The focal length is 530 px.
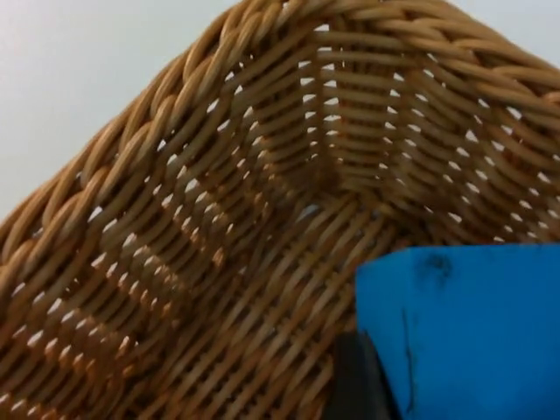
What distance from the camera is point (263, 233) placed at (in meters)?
0.174

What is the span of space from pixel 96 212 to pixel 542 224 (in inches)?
4.59

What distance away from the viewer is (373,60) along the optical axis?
142 mm

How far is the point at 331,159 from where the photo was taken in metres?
0.173

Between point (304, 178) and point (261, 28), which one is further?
point (304, 178)

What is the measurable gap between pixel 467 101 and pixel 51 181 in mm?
105

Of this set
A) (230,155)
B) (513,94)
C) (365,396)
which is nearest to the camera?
(365,396)

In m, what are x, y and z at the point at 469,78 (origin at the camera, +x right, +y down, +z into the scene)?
(0.046, -0.035, 0.130)

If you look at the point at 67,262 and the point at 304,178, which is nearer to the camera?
the point at 67,262

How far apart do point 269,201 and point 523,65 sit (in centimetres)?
8.2

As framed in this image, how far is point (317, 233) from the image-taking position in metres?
0.174

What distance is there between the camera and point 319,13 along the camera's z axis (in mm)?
138

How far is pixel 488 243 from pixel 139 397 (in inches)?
4.56

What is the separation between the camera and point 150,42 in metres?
0.222

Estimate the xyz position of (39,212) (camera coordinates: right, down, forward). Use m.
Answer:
(-0.057, -0.003, 0.128)

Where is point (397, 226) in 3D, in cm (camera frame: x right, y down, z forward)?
(3.8, 0.0, 17.2)

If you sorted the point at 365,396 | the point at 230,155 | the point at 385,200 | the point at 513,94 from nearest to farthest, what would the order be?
the point at 365,396 → the point at 513,94 → the point at 230,155 → the point at 385,200

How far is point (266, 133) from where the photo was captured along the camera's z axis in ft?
0.510

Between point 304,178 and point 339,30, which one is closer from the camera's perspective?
point 339,30

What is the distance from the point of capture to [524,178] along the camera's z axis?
13.7 centimetres

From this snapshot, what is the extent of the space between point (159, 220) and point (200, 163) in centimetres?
1.9

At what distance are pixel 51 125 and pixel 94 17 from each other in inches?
2.10

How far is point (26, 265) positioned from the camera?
12.3cm
